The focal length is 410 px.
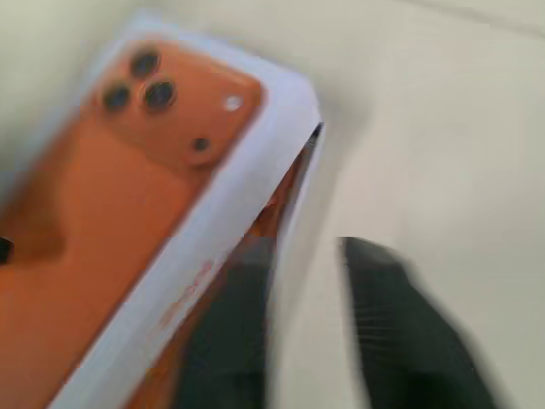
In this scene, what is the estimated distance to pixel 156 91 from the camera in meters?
0.16

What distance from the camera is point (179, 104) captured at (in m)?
0.16

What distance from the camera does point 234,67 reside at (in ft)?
0.53

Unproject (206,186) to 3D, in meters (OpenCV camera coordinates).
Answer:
(-0.023, -0.006, 0.143)

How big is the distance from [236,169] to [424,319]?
0.302ft

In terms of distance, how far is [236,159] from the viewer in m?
0.15

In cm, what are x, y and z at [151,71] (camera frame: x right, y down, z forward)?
(-5.0, -5.5, 16.9)

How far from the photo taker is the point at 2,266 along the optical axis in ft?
0.47

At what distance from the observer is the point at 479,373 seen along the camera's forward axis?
0.204 feet

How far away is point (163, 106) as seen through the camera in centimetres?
16.1

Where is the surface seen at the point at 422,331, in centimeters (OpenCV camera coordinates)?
(2.5, 2.1, 6.6)

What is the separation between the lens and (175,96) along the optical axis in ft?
0.53

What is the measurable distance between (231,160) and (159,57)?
6.1 centimetres

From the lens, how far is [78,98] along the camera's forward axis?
0.17 metres
